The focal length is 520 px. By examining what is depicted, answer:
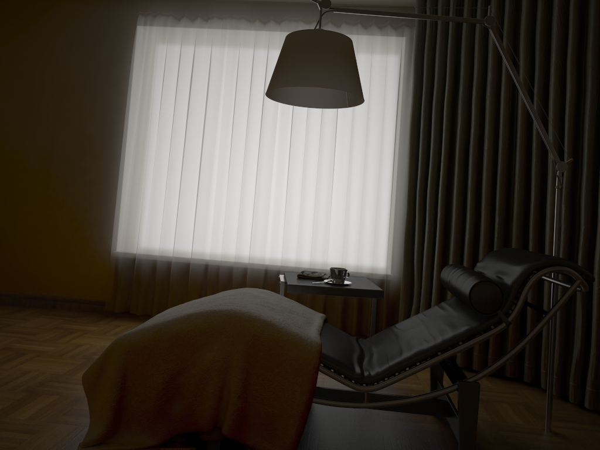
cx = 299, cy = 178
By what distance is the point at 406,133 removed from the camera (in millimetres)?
3734

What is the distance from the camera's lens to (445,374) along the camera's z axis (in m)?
3.03

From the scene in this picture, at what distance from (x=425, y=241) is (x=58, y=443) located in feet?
7.79

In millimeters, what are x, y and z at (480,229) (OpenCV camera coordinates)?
(1124, 318, 3227)

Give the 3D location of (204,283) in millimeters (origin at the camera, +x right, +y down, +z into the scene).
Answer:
(-703, 779, 3824)

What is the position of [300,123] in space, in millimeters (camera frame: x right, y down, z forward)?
(2, -401, 3809)

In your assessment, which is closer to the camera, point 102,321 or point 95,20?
point 102,321

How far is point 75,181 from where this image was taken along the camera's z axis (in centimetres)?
402

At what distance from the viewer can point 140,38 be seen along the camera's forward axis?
395 cm

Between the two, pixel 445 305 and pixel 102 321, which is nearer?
pixel 445 305

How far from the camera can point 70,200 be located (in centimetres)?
401

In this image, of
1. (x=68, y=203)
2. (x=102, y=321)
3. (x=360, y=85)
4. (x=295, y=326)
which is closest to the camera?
(x=295, y=326)

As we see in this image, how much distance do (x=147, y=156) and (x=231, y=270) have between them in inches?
42.0

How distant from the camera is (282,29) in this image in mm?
3861

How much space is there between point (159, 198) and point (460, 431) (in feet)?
8.93

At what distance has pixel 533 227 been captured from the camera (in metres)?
2.96

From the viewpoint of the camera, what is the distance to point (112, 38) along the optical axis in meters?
4.07

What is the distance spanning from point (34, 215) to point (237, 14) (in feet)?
7.29

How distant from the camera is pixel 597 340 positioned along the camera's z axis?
8.44ft

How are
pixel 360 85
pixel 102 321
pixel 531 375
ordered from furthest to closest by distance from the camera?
pixel 102 321
pixel 531 375
pixel 360 85

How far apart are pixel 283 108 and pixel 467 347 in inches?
93.5

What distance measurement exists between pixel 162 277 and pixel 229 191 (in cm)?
81
